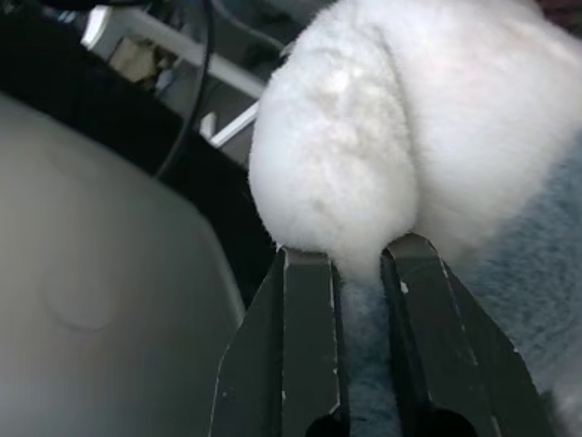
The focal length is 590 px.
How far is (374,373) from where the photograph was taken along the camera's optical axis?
0.268 ft

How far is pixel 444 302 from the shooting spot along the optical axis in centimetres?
7.6

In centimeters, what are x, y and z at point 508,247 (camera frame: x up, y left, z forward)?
(-0.5, -3.5, 9.7)

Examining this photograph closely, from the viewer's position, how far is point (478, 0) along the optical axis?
0.349 feet

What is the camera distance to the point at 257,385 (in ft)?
0.216

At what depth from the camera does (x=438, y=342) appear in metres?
0.070

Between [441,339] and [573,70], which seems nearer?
[441,339]

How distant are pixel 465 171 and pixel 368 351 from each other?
0.032 m

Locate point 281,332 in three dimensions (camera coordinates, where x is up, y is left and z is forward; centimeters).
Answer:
(-1.4, 0.1, 7.2)

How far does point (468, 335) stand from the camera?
0.071 metres

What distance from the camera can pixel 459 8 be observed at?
10.3cm

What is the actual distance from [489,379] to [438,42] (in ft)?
0.193

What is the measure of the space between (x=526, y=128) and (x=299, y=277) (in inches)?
1.82

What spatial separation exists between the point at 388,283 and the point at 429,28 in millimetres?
47

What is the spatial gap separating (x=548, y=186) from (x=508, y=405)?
0.144 ft

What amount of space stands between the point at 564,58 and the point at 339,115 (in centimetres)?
4.2

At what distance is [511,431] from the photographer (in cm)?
6.2

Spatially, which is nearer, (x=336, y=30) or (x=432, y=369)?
(x=432, y=369)

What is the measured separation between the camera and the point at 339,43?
100 millimetres

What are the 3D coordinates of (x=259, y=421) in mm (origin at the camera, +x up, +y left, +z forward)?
(-21, 3, 62)
